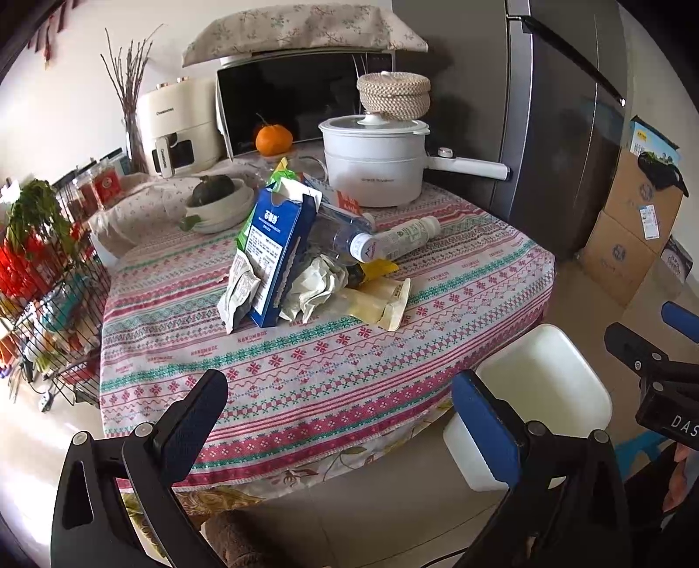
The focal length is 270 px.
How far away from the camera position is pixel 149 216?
0.559 m

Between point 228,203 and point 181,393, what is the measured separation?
0.378 metres

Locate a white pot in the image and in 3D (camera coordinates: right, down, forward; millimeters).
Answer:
(375,161), at (62, -248, 451)

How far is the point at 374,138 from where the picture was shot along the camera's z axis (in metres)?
0.417

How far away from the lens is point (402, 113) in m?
0.466

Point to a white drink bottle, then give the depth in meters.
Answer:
(406,238), 0.397 meters

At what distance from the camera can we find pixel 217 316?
13.90 inches

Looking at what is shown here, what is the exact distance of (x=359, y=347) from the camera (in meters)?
0.307

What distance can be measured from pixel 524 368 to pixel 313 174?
1.982ft

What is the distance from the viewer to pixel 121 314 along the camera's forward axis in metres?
0.356

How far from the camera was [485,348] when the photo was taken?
1.008ft

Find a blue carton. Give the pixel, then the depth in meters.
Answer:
(277,253), 0.291 meters

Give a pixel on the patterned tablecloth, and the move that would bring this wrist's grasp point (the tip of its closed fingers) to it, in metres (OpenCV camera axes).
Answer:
[305, 372], offset (-0.040, 0.050, 0.155)

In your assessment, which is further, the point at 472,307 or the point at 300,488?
the point at 472,307

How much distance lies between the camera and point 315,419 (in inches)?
9.73

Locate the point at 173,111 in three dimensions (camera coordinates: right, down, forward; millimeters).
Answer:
(-435, -473, 467)

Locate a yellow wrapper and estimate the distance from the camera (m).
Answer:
(375, 301), 0.337 m

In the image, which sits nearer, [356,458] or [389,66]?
[356,458]

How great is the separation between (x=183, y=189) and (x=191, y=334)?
454mm

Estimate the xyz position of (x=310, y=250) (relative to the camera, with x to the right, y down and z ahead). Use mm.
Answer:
(-37, -53, 311)

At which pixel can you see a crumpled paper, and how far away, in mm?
(315, 284), 314 mm

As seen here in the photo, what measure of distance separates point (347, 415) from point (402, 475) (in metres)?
0.317

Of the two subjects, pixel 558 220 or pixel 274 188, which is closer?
pixel 274 188
